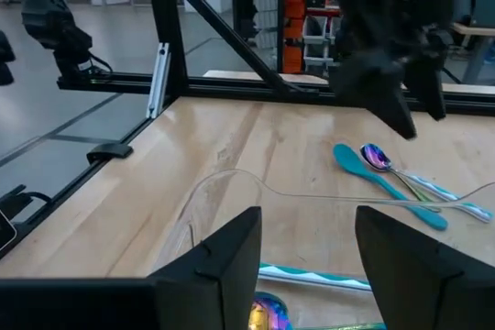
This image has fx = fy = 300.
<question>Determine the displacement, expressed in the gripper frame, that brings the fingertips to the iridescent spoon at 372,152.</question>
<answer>4.8 inches right, then 2.9 inches down, then 12.1 inches forward.</answer>
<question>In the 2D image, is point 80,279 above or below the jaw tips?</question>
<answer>Below.</answer>
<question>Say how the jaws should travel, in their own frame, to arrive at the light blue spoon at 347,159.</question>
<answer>3.4 inches right, then 3.4 inches down, then 12.1 inches forward.</answer>
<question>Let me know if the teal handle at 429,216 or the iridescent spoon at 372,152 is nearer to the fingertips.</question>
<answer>teal handle</answer>
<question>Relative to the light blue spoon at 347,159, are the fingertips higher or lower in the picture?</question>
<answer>Lower.</answer>
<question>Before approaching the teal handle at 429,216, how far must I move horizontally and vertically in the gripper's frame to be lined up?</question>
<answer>6.3 inches right, then 4.6 inches down.</answer>
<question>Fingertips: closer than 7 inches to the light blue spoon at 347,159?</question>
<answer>No.</answer>
